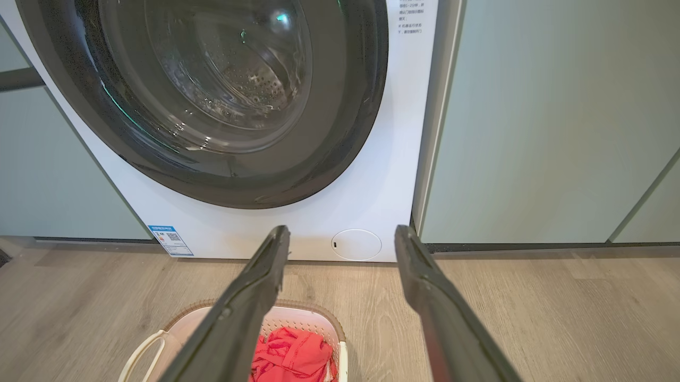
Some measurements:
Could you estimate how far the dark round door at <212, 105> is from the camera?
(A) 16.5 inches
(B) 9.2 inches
(A)
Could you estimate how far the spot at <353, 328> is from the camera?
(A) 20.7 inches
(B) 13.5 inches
(A)
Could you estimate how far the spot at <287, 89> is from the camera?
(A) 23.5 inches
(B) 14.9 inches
(B)
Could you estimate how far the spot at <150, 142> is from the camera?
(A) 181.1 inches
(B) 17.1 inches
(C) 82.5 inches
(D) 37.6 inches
(B)
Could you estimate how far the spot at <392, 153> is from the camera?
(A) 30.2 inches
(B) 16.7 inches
(B)
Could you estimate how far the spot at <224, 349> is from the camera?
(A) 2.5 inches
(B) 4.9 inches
(A)
